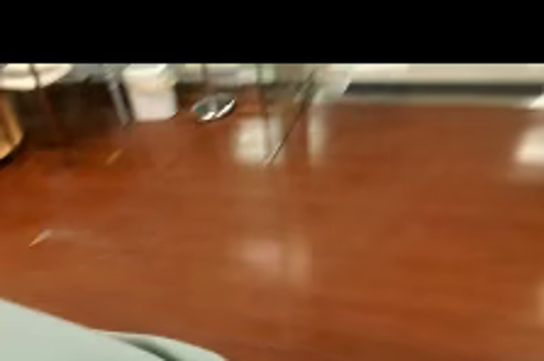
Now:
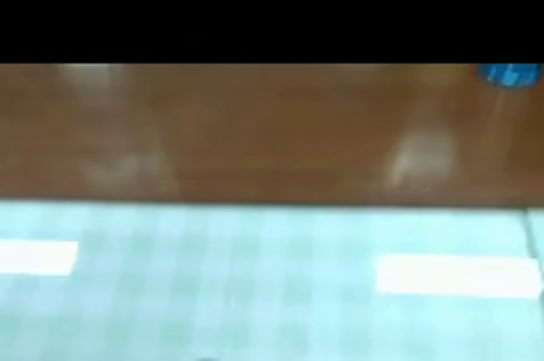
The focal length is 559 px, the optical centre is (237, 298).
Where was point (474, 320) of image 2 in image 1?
out of view
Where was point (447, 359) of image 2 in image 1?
out of view
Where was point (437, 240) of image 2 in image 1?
out of view
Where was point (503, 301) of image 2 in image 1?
out of view
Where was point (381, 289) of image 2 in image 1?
out of view
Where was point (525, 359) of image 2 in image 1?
out of view
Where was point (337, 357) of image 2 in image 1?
out of view
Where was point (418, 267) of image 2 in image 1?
out of view
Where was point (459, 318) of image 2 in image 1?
out of view
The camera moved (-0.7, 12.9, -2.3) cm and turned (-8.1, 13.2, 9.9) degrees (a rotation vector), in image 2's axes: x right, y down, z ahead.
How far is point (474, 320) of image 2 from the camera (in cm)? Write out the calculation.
Same point in image 1: out of view, so can't triangulate
Estimated depth ≈ 72.8 cm
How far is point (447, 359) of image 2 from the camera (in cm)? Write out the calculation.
Same point in image 1: out of view, so can't triangulate
Estimated depth ≈ 69.9 cm
